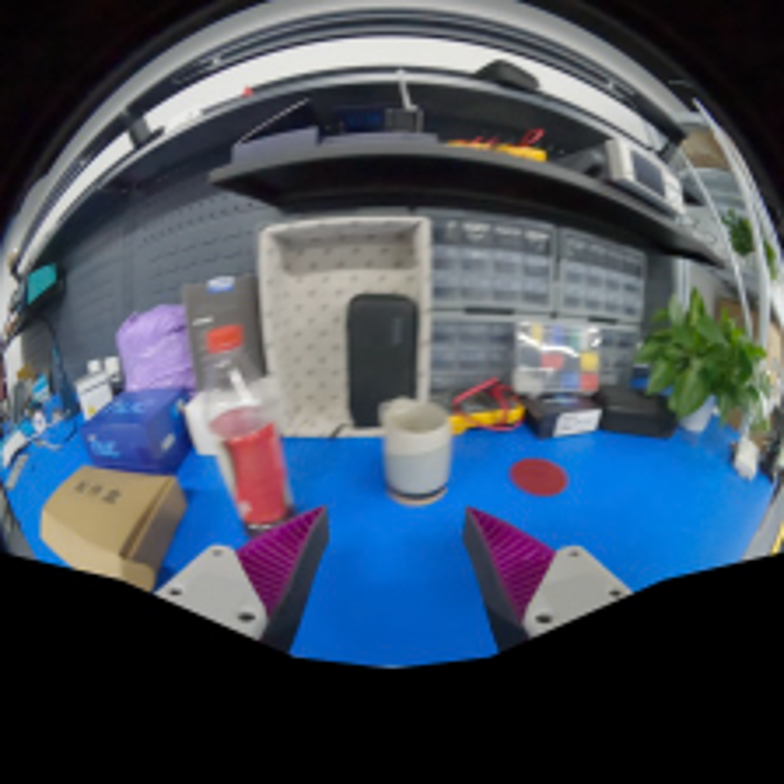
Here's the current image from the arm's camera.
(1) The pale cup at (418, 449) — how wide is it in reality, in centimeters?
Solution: 7.4 centimeters
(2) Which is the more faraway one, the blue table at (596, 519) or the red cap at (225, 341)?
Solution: The blue table
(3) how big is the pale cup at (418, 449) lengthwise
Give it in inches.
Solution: 4.8 inches
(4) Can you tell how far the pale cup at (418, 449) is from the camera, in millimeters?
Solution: 337 millimeters
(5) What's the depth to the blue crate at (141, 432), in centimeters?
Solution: 34.1 centimeters
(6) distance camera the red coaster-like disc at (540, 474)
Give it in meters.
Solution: 0.405 meters
